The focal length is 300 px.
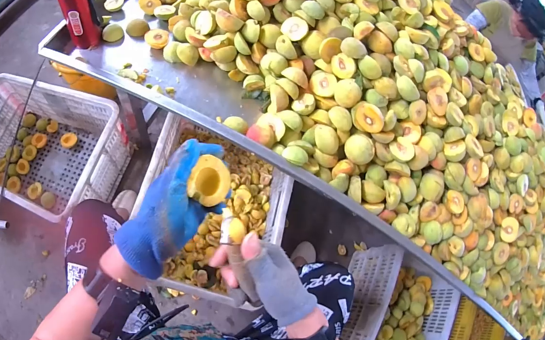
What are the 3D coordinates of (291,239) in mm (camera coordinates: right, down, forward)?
(69, 234, 993)

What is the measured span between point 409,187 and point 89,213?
643 mm

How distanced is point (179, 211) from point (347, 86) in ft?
1.448

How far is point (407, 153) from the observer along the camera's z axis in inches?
23.06

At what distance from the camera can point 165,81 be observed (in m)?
0.624

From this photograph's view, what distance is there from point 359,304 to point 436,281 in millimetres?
360

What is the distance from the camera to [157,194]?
28.0 centimetres

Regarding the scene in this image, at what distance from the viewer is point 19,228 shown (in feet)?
2.307

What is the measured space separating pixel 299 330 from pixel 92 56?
2.393ft

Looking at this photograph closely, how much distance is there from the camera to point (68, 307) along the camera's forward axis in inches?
9.91

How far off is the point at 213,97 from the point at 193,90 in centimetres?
4.9

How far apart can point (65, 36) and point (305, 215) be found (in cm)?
92.9

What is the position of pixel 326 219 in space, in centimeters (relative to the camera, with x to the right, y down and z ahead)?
(19.3, 16.7, 102.8)

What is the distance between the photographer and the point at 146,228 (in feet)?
0.893

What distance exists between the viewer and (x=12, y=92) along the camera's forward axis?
2.224 ft

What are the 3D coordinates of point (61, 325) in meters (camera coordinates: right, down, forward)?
(-0.236, 0.178, 0.241)

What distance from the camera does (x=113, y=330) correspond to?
0.783 ft

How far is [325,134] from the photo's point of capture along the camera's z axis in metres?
0.592
